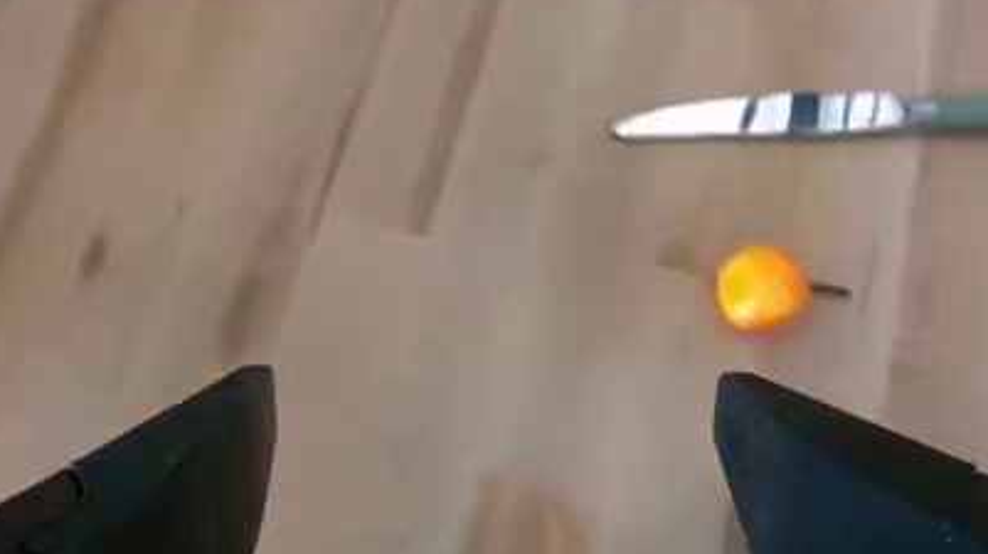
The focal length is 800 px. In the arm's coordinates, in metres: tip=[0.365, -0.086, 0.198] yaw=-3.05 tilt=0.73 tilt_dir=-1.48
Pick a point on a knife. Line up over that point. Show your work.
Knife: at (900, 114)
Spot straight below the gripper: (454, 513)
Gap right in the picture ≈ 0.177 m
Gap up in the picture ≈ 0.148 m
Picture right, in the arm's axes = (cos(yaw), sin(yaw)) = (cos(-3.05), sin(-3.05)) = (-0.996, -0.091)
Picture up, in the arm's axes = (-sin(yaw), cos(yaw)) = (0.091, -0.996)
Move = gap right × picture right + gap up × picture up = 0.177 × (-0.996, -0.091) + 0.148 × (0.091, -0.996) = (-0.163, -0.164) m
Target = tip + move = (0.365, -0.086) + (-0.163, -0.164) = (0.202, -0.250) m
Length of the move = √((-0.163)² + (-0.164)²) = 0.231 m
Lined up before the move (within 0.02 m)? 0.231 ≥ 0.02, so no
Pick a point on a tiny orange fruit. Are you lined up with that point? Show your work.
Tiny orange fruit: at (760, 289)
Spot straight below the gripper: (454, 513)
Gap right in the picture ≈ 0.106 m
Gap up in the picture ≈ 0.072 m
Picture right, in the arm's axes = (cos(yaw), sin(yaw)) = (cos(-3.05), sin(-3.05)) = (-0.996, -0.091)
Picture up, in the arm's axes = (-sin(yaw), cos(yaw)) = (0.091, -0.996)
Move = gap right × picture right + gap up × picture up = 0.106 × (-0.996, -0.091) + 0.072 × (0.091, -0.996) = (-0.099, -0.081) m
Target = tip + move = (0.365, -0.086) + (-0.099, -0.081) = (0.266, -0.167) m
Length of the move = √((-0.099)² + (-0.081)²) = 0.128 m
Lined up (within 0.02 m)? 0.128 ≥ 0.02, so no
